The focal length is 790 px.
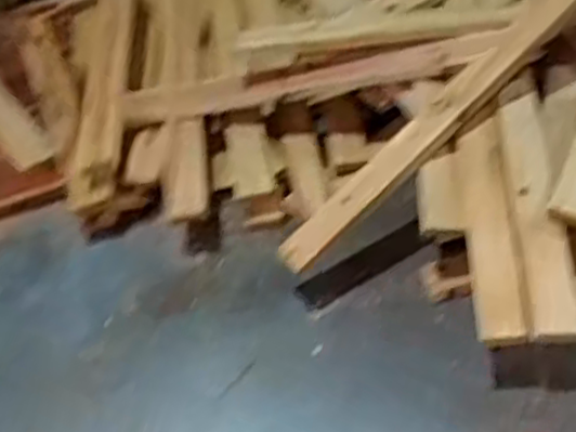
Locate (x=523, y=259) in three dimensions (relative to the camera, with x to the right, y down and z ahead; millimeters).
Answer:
(202, 38, 657)

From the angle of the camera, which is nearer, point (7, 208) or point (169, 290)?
point (169, 290)

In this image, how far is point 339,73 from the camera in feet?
2.822

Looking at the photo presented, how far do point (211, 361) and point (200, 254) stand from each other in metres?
0.136

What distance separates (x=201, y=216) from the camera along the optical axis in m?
0.818

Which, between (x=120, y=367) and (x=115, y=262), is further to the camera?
(x=115, y=262)

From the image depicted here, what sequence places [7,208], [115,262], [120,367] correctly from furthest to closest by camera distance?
[7,208], [115,262], [120,367]

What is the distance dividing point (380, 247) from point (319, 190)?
95 mm

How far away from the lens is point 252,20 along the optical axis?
115.7cm

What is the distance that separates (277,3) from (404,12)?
29.2 centimetres

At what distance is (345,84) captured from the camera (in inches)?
34.33

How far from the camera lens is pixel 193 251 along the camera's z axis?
2.855 ft

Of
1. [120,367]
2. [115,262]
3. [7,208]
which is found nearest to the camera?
[120,367]

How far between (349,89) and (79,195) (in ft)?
0.989

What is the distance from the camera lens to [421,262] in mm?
773

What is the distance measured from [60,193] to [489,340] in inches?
20.89

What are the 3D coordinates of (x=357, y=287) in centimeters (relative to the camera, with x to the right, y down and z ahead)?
(7.0, 7.0, 77.7)

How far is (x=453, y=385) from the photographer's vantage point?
2.236 feet

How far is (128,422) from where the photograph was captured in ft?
2.428

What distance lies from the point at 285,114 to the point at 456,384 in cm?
40.8

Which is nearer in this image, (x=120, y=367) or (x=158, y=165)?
(x=120, y=367)

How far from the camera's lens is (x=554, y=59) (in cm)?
77.9

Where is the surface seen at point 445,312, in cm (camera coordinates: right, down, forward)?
(14.8, 9.1, 73.2)
